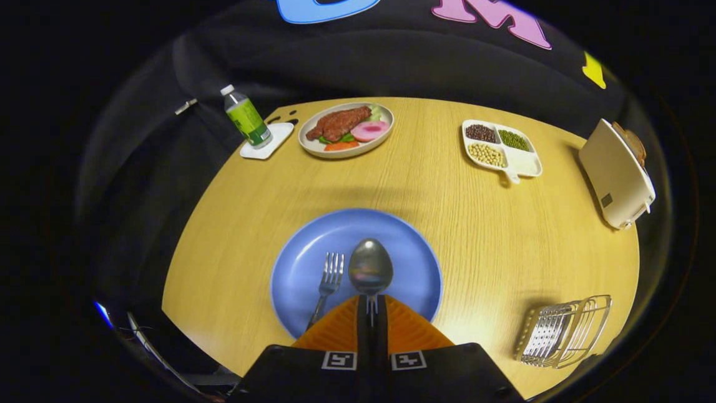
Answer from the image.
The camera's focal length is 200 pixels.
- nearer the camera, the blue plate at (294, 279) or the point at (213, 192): the blue plate at (294, 279)
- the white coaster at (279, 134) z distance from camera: 47.7 centimeters
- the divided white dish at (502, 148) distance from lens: 30.0 centimeters
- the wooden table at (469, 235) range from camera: 23.5 centimeters
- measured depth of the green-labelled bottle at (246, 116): 38.0 centimeters
